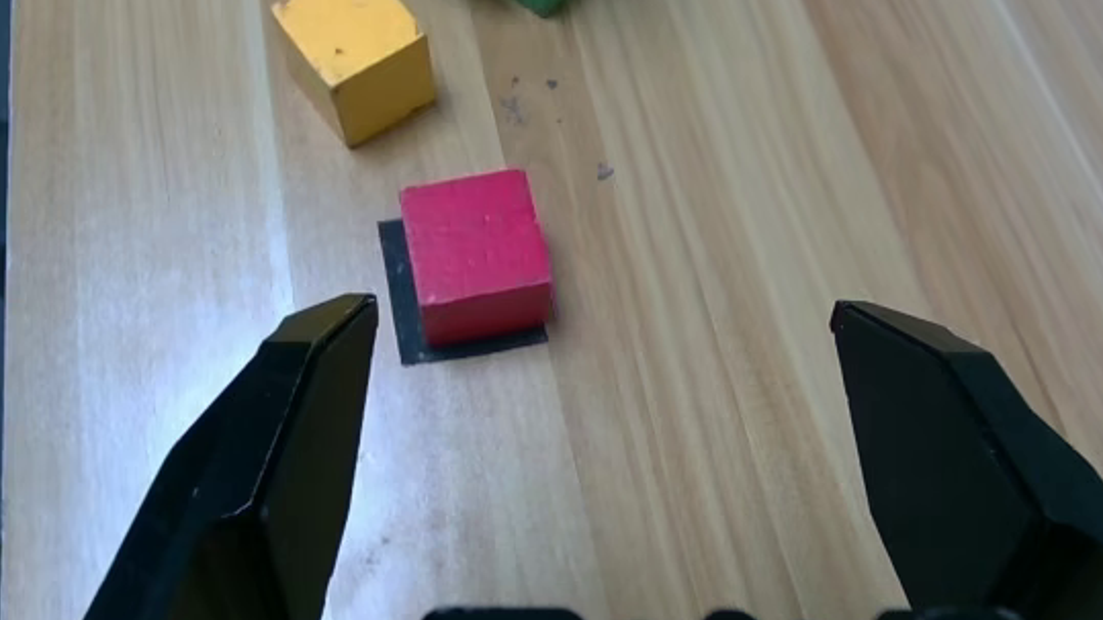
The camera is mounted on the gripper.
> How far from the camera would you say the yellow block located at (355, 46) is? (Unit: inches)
roughly 10.7 in
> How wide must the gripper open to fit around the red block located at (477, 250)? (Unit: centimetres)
roughly 4.0 cm
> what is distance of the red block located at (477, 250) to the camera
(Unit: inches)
roughly 9.6 in
